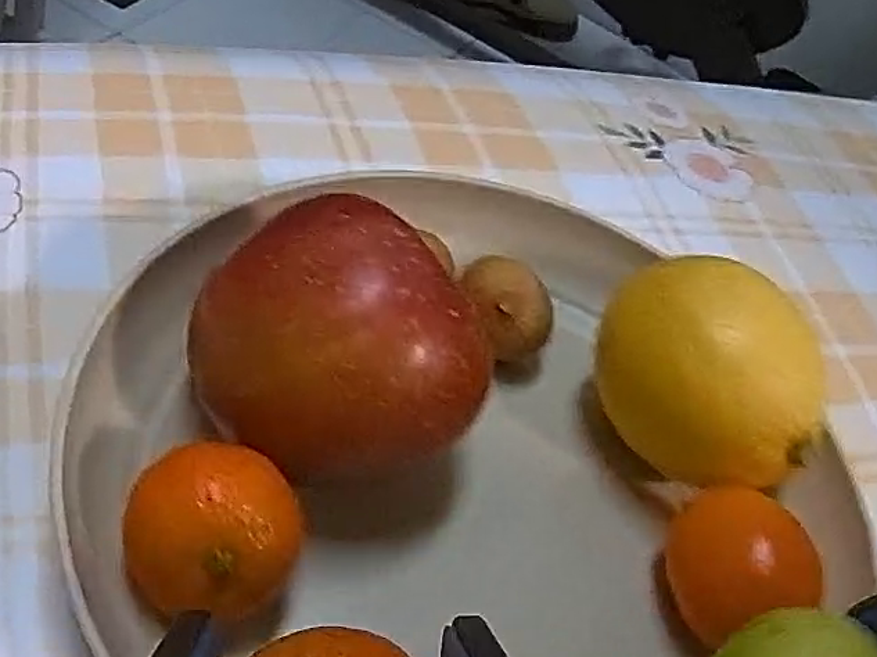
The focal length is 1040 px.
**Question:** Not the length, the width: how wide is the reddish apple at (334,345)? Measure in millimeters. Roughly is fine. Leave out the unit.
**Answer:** 56

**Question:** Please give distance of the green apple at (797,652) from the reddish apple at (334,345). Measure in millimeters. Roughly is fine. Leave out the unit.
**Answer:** 105

